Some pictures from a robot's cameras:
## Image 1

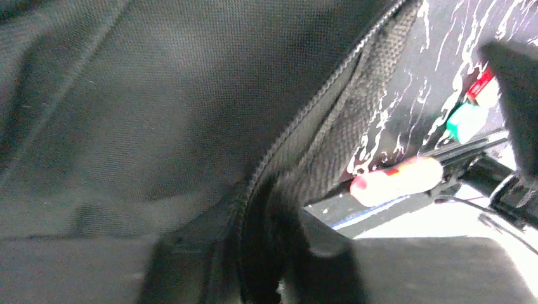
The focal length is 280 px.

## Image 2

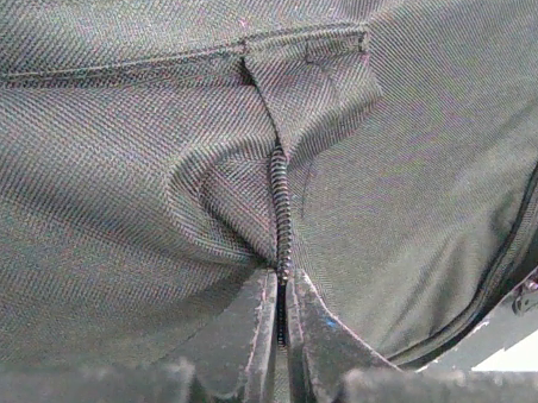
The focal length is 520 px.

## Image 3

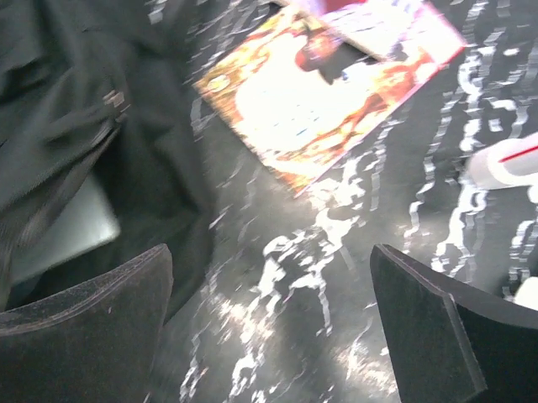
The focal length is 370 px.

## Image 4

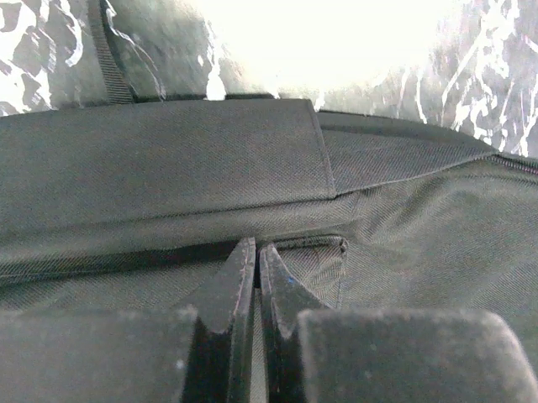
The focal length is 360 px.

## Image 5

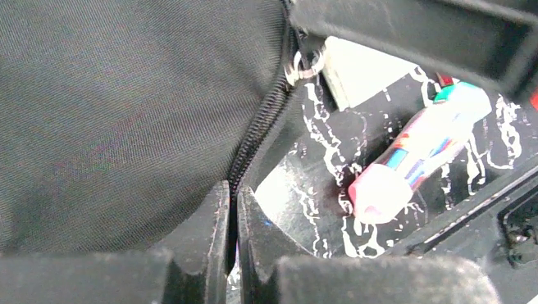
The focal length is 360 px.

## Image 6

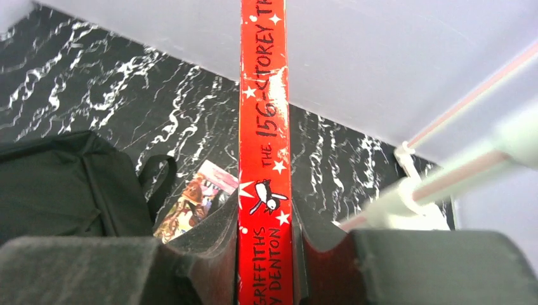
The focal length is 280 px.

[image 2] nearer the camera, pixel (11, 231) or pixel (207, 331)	pixel (207, 331)
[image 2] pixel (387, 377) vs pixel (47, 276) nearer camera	pixel (387, 377)
